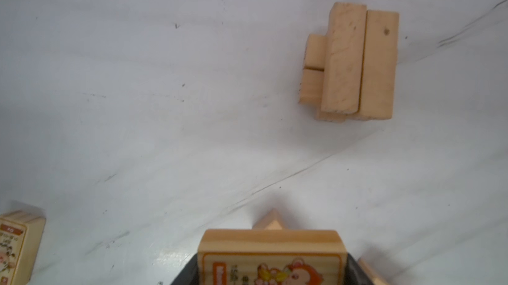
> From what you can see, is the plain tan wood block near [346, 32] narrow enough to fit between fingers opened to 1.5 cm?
no
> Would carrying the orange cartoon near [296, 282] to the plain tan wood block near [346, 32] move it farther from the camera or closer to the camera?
farther
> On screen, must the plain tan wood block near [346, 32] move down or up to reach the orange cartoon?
down
